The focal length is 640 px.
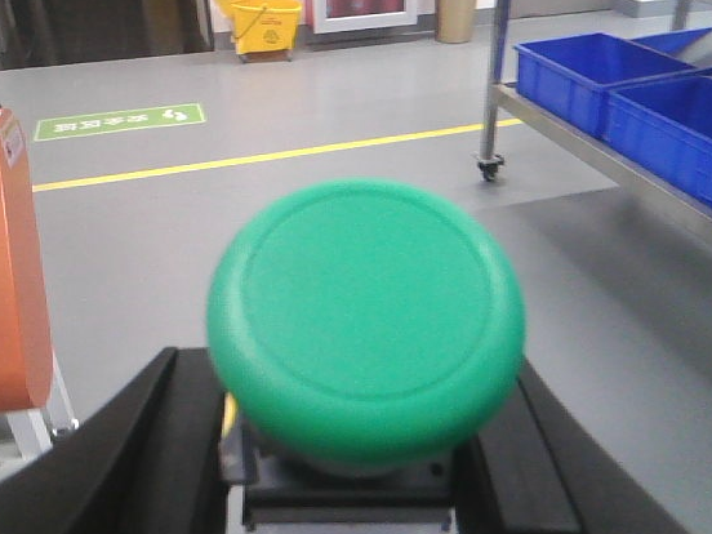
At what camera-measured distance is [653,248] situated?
2065 millimetres

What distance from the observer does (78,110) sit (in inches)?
124.81

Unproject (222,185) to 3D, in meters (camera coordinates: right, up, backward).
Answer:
(-0.520, 0.319, -2.452)

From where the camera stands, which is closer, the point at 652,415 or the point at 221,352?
the point at 221,352

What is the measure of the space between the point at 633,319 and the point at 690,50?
101.1 centimetres

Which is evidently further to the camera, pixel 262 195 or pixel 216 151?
pixel 216 151

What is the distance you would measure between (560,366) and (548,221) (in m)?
0.745

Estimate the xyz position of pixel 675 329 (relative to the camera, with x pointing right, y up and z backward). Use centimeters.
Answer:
(84.0, -16.3, -172.8)

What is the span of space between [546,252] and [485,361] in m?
2.063

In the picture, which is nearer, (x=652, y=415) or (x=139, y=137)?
(x=652, y=415)

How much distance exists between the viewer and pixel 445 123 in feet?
9.809

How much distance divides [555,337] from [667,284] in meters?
0.450

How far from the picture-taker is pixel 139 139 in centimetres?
284.3

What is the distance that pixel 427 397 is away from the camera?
7.6 cm

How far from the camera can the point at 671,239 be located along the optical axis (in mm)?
2106

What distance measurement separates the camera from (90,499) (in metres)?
0.073

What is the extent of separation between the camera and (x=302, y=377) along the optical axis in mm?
76

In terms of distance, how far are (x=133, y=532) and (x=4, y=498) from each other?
1.6 cm

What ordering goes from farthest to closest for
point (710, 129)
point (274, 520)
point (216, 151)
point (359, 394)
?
1. point (216, 151)
2. point (710, 129)
3. point (274, 520)
4. point (359, 394)

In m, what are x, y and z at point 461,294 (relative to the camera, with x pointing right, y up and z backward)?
(0.014, -0.004, -0.083)

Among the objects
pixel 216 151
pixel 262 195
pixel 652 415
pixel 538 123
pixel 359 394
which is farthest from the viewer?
pixel 216 151

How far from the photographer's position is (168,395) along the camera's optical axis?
10.1 centimetres
